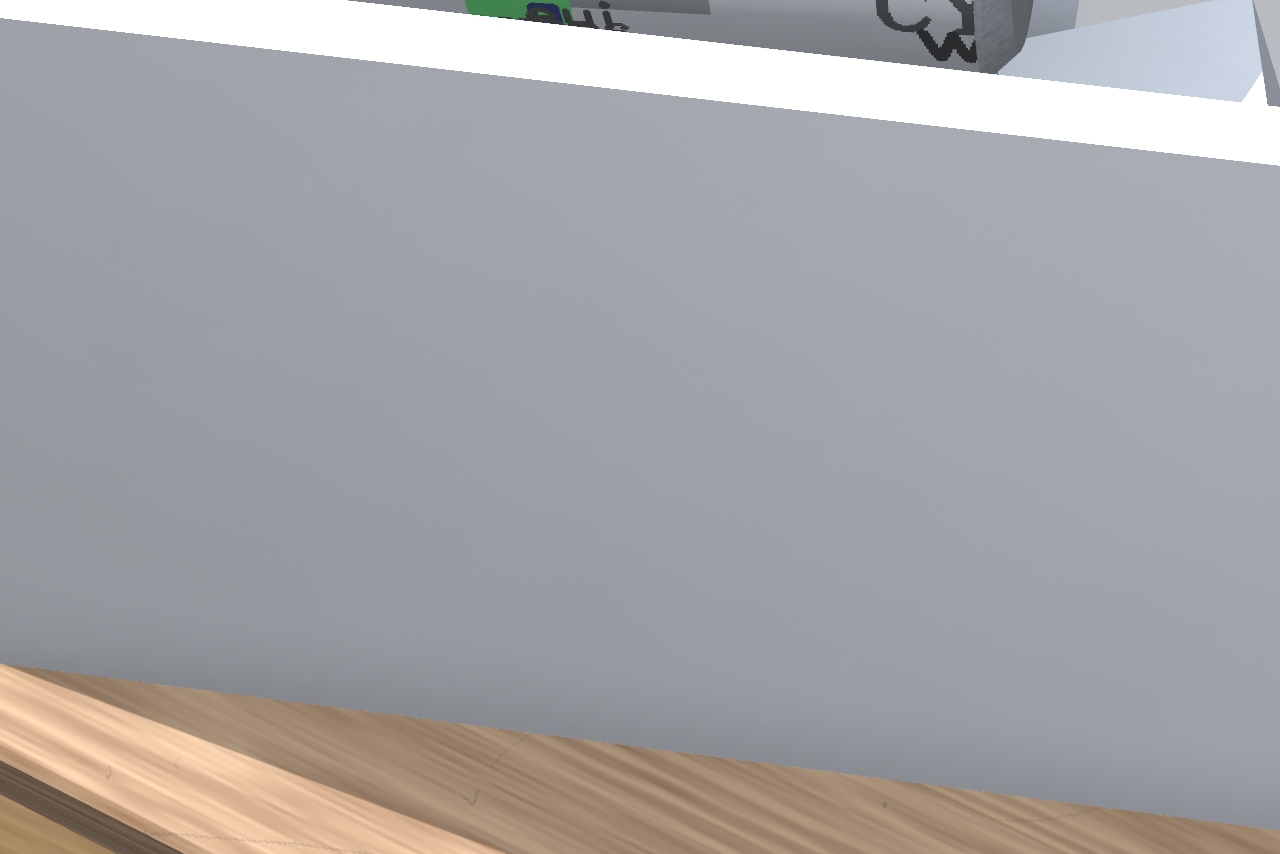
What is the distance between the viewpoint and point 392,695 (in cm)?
56.3

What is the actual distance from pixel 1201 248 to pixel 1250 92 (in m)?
0.112

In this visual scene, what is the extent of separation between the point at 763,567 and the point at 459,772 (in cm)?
10.1

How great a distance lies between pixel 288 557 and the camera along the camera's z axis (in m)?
0.512

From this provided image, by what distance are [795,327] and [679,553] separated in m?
0.080

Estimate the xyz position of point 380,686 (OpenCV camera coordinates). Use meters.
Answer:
(-0.046, 0.046, 0.559)

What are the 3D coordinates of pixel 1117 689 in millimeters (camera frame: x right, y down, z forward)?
(77, 42, 513)

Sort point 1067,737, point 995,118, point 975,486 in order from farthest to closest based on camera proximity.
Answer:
point 1067,737, point 975,486, point 995,118

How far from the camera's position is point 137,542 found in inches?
20.30

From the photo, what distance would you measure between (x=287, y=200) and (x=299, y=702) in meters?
0.185

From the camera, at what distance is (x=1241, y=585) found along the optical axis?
0.470 meters

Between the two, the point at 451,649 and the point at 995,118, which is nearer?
the point at 995,118

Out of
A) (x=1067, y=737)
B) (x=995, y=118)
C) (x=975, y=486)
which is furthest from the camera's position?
(x=1067, y=737)

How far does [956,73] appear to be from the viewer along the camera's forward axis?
1.217 feet

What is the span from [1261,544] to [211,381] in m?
0.152

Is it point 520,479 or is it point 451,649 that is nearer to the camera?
point 520,479

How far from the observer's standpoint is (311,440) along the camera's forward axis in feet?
1.544

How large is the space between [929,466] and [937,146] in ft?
0.283

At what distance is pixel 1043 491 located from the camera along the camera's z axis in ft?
1.479

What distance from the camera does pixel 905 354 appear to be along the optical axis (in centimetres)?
42.0

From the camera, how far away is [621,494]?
472mm

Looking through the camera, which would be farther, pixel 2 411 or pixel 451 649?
pixel 451 649

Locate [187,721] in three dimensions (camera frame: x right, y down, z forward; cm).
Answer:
(-8.1, 5.3, 57.1)
